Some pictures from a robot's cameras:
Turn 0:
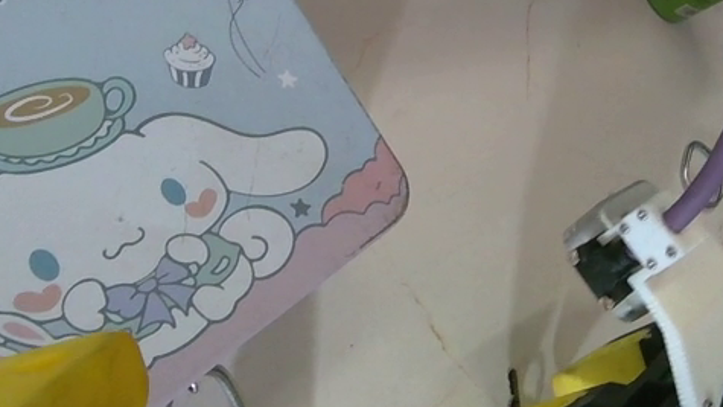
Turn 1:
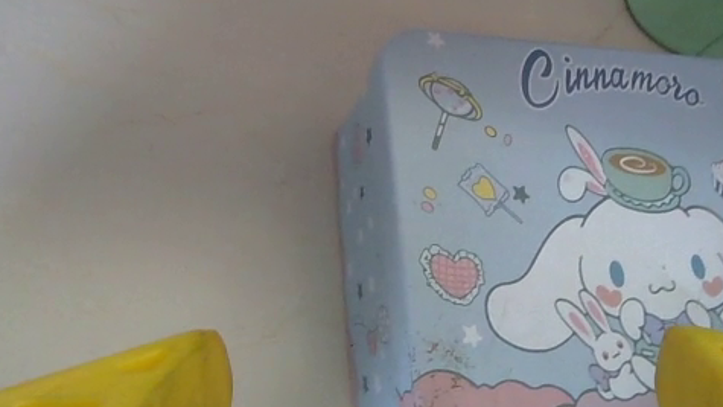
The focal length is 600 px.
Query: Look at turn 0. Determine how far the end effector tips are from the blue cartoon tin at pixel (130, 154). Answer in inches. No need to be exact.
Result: 4
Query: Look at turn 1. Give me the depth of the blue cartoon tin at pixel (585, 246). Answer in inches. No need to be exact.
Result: 7
